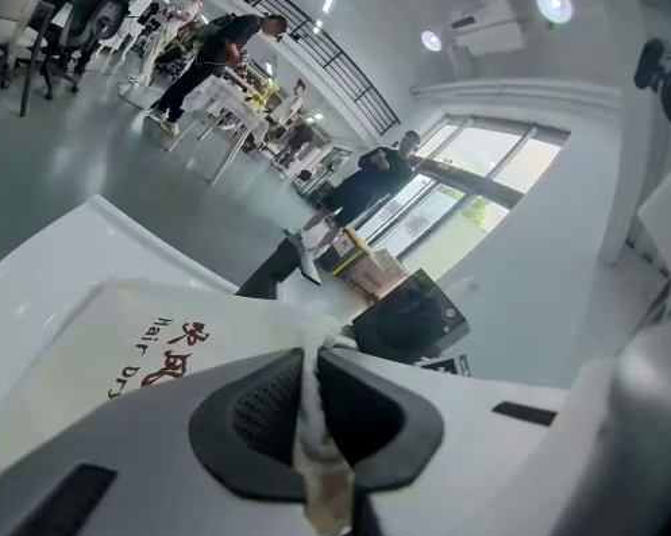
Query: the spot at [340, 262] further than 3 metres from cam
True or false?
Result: False
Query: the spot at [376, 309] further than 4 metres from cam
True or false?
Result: False
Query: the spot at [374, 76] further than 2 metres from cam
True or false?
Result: True
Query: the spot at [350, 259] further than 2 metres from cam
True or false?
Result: True
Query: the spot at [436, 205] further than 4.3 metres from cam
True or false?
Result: False
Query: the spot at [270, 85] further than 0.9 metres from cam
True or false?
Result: True
